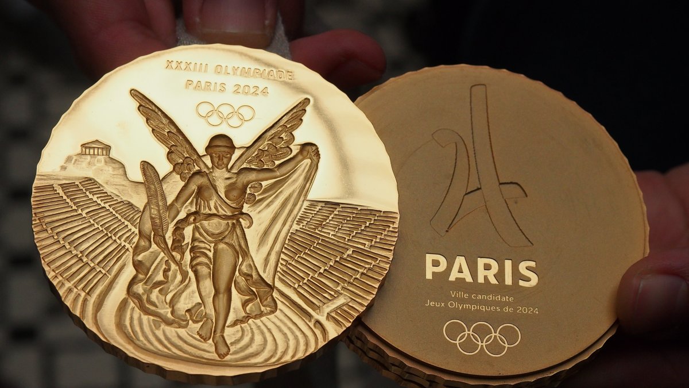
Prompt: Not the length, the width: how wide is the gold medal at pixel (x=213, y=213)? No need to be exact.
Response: approx. 9 centimetres

